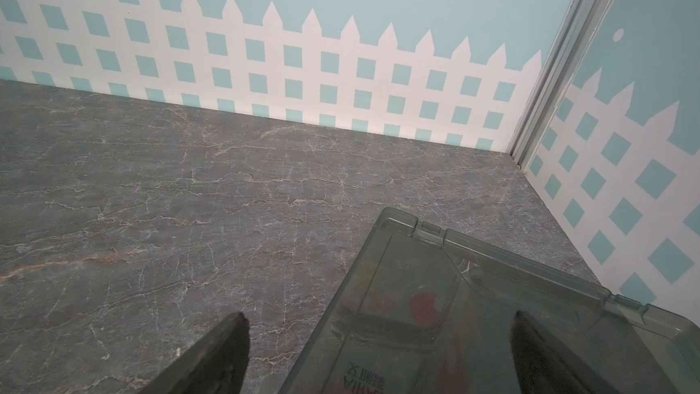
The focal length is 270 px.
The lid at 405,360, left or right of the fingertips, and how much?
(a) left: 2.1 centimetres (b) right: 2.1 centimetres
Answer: b
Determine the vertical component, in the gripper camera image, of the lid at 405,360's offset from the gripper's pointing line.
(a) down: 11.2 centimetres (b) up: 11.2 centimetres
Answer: a
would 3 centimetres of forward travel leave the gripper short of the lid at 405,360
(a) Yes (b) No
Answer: a
